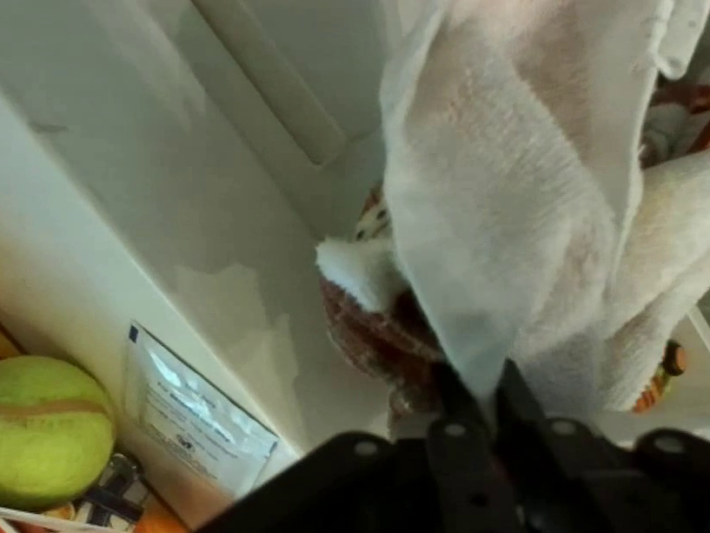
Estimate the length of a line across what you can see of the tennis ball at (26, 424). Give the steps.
True size: about 5.6 cm
Edge pixels: (9, 506), (42, 356)
Size in pixels = sqrt((42 - 9)^2 + (506 - 356)^2) = 154 px
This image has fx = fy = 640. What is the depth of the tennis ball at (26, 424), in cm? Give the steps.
Depth = focal length * true size / size in pixels = 640 * 5.6 / 154 = 23.3 cm
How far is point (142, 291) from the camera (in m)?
0.200
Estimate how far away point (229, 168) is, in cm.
21.7
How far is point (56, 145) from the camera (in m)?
0.184
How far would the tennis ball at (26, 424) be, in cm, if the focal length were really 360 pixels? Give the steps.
Depth = focal length * true size / size in pixels = 360 * 5.6 / 154 = 13.1 cm
